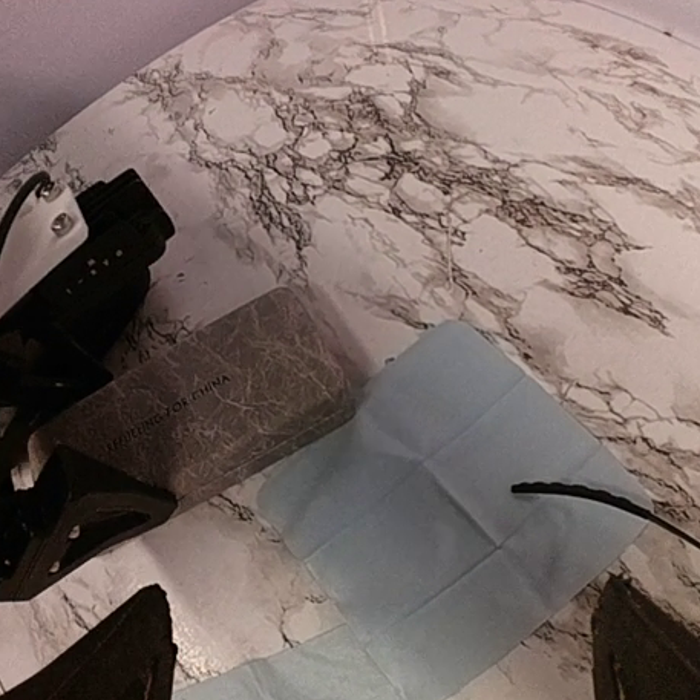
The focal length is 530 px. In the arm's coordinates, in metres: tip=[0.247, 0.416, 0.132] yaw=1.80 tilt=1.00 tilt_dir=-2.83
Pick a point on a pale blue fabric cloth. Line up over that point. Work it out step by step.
Pale blue fabric cloth: at (443, 565)
Going straight down, the gripper lands at: (421, 630)
Offset right in the image ≈ 0.010 m
Offset up in the image ≈ 0.027 m
Image right, in the arm's axes = (cos(yaw), sin(yaw)) = (cos(1.80), sin(1.80)) = (-0.227, 0.974)
Image up, in the arm's axes = (-sin(yaw), cos(yaw)) = (-0.974, -0.227)
Move = offset right × image right + offset up × image up = 0.010 × (-0.227, 0.974) + 0.027 × (-0.974, -0.227) = (-0.029, 0.004) m
New position = tip + move = (0.247, 0.416) + (-0.029, 0.004) = (0.218, 0.420) m
Distance to move = √((-0.029)² + 0.004²) = 0.029 m
Lined up before moving (within 0.02 m)? 0.029 ≥ 0.02, so no
